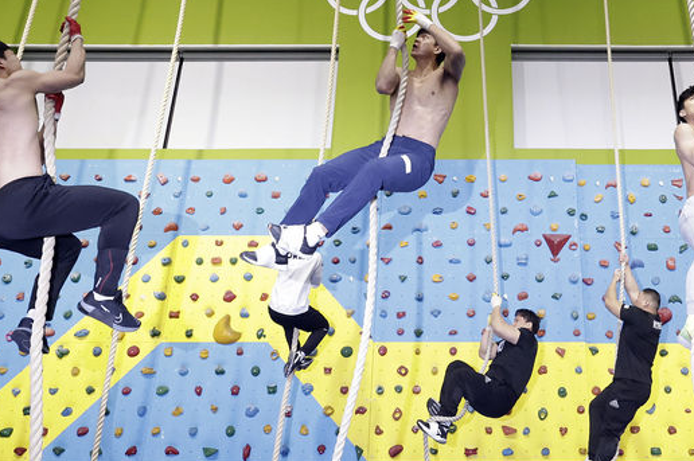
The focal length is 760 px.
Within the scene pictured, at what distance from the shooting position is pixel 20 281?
402cm

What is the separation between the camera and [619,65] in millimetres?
4319

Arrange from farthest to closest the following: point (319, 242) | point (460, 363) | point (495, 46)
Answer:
1. point (495, 46)
2. point (460, 363)
3. point (319, 242)

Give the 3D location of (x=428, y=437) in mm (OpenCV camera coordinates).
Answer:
(359, 908, 3376)

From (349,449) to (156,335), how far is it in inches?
43.7

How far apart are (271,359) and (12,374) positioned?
1268 millimetres

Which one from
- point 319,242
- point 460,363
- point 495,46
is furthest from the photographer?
point 495,46

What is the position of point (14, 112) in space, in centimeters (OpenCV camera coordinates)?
(-105, -38, 246)

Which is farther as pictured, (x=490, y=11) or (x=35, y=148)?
(x=490, y=11)

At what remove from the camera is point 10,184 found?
7.94ft

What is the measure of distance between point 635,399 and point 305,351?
137cm

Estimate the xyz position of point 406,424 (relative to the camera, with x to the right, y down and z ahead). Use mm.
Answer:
(288, 923, 3675)

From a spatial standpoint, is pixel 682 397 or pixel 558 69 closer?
pixel 682 397

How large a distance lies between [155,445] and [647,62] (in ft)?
11.1

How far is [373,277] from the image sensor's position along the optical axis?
2.23m

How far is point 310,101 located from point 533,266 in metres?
1.59

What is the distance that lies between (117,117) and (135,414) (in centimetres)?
169

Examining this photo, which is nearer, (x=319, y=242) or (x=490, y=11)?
(x=319, y=242)

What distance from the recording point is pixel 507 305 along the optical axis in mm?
3765

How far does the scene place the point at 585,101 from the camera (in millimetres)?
4256

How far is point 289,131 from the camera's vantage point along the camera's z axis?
14.2ft

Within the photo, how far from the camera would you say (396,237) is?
156 inches

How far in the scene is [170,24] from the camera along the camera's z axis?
14.8ft
